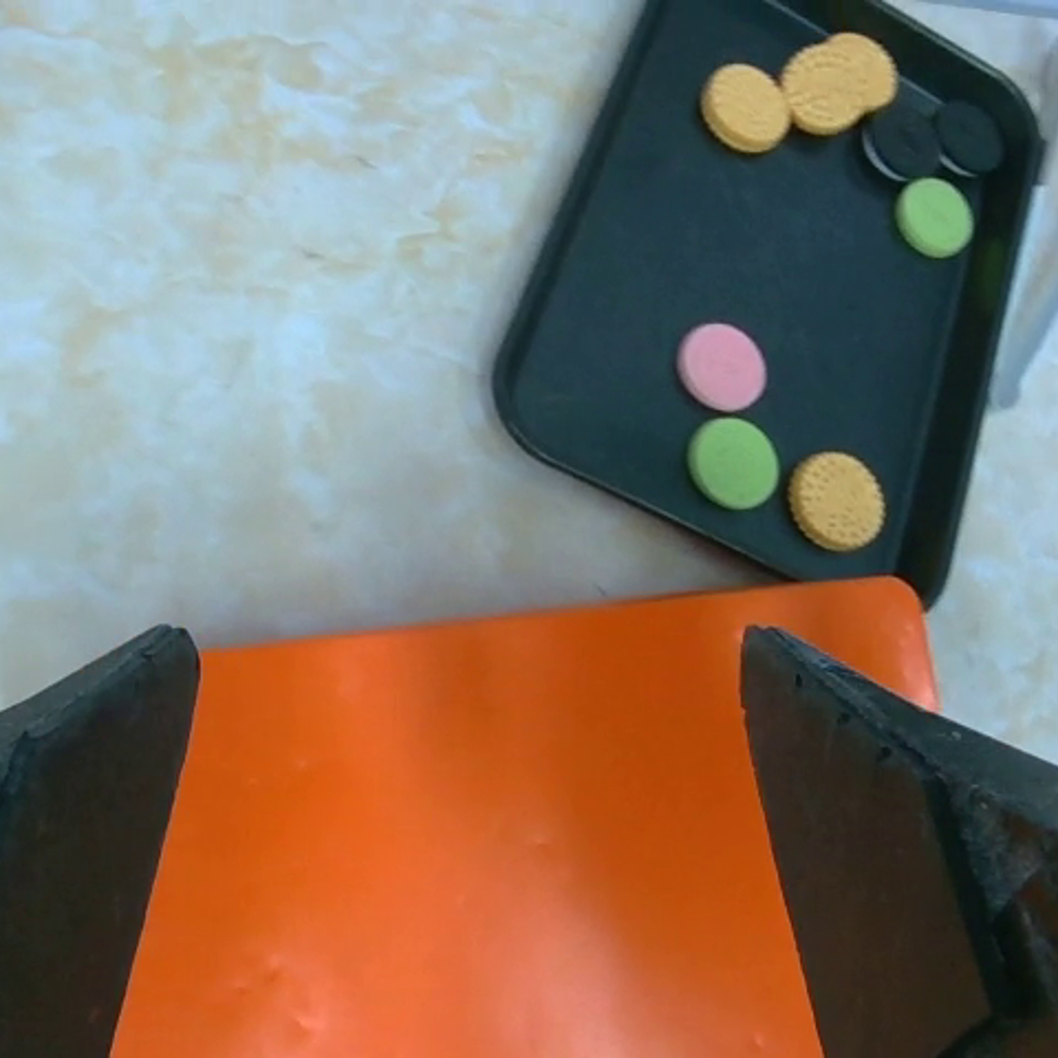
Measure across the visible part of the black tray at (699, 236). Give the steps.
Real size ≈ 23.9 cm
Opposite edges: (571, 185), (993, 354)
Size in pixels = √((993 − 571)² + (354 − 185)²) = 455 px
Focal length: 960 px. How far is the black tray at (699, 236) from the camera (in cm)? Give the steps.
Distance from the camera = focal length × real size / size in pixels = 960 × 23.9 / 455 = 50.4 cm
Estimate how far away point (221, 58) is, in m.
0.436
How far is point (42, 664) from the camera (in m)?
0.358
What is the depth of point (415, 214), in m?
0.444
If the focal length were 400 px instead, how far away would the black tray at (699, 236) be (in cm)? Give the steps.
Distance from the camera = focal length × real size / size in pixels = 400 × 23.9 / 455 = 21.0 cm
